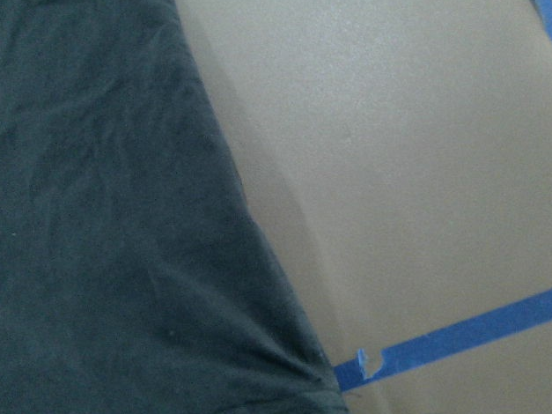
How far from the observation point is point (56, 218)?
8.20 inches

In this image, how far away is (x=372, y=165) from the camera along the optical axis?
0.577 feet

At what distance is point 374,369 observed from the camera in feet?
0.510

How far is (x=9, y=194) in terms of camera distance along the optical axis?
21.9 cm

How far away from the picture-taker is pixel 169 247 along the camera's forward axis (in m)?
0.184

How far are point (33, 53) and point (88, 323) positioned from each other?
167 mm

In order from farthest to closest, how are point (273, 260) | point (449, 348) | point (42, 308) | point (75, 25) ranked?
point (75, 25), point (42, 308), point (273, 260), point (449, 348)

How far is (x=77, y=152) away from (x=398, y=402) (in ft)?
0.628

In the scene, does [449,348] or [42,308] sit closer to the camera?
[449,348]

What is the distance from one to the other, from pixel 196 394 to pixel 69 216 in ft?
0.360

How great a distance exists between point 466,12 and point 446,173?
0.077 m

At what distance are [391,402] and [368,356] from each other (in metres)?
0.018

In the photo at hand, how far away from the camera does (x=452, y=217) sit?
162 mm

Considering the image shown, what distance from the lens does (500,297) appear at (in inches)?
5.93

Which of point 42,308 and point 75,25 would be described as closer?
point 42,308

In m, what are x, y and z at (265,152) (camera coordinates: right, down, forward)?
(-0.005, -0.025, 0.190)

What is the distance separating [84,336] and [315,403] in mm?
109

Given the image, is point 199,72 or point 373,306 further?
point 199,72

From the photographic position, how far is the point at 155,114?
0.671 ft

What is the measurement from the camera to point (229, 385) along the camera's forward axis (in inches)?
6.30

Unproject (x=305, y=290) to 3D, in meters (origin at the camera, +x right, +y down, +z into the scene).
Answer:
(0.012, 0.035, 0.170)

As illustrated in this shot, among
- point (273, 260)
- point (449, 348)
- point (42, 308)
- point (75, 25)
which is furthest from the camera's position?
point (75, 25)

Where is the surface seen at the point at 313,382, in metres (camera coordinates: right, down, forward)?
(0.014, 0.066, 0.154)
